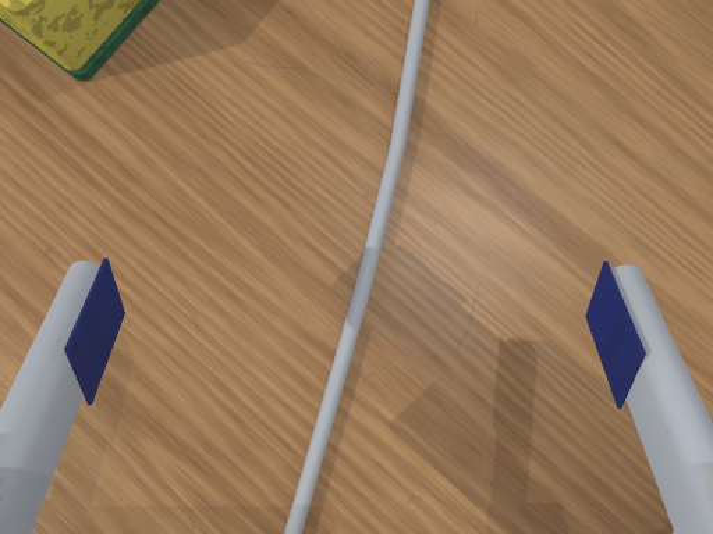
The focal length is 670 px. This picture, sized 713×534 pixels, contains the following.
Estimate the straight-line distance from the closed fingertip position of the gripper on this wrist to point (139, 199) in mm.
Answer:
81

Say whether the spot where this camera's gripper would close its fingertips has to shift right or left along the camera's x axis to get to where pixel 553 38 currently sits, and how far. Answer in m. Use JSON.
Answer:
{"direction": "right", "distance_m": 0.056}

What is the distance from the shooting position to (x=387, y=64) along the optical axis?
0.188 m

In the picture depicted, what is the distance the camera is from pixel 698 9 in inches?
7.53

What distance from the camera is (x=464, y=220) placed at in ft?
0.597

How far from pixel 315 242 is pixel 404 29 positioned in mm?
66

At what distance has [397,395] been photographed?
0.175m

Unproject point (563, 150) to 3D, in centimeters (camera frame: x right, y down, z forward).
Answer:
(5.7, -3.2, 18.5)

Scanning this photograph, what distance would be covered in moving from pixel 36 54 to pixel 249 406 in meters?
0.115

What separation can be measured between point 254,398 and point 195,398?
15mm

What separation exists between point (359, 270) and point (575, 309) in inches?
2.31

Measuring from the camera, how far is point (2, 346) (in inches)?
6.93

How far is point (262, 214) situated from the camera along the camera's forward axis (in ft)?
0.596

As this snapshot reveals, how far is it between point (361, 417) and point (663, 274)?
0.090 m

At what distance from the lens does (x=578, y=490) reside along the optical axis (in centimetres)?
17.2

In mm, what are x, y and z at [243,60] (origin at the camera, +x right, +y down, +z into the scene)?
(-32, -58, 188)

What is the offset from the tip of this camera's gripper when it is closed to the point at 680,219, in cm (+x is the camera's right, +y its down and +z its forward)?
(8.9, -1.7, 5.1)

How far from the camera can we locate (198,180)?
0.183m

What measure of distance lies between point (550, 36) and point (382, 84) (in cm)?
5.0

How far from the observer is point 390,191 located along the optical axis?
0.179m

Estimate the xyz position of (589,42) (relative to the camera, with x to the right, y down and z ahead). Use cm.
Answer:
(6.6, -6.4, 19.0)
